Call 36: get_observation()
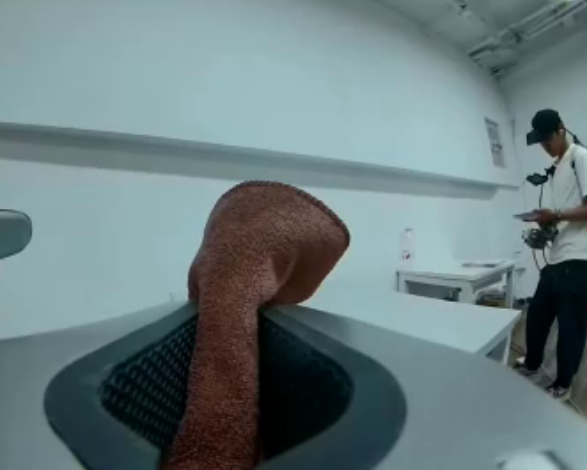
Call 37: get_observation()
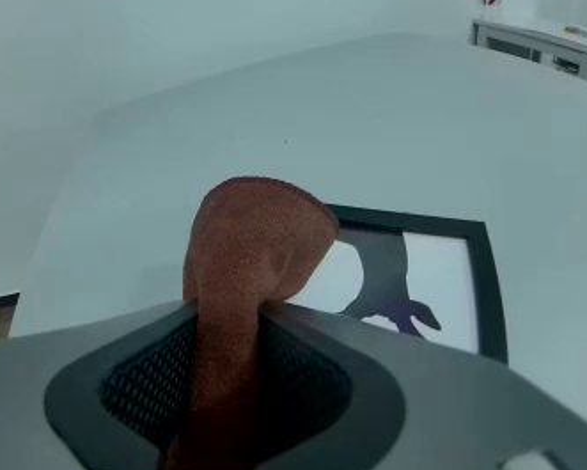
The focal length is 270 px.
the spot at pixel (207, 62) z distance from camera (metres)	0.60
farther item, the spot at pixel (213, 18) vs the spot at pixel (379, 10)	spot at pixel (379, 10)
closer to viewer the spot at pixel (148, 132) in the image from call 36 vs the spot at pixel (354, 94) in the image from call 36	spot at pixel (148, 132) in the image from call 36
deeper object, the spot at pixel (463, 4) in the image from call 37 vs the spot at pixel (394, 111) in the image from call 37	spot at pixel (463, 4) in the image from call 37
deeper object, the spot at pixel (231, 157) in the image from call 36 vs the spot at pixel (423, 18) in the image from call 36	spot at pixel (423, 18) in the image from call 36
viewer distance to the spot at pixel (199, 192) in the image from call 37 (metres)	0.26
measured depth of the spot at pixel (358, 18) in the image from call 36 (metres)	1.69
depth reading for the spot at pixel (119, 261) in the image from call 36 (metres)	1.09
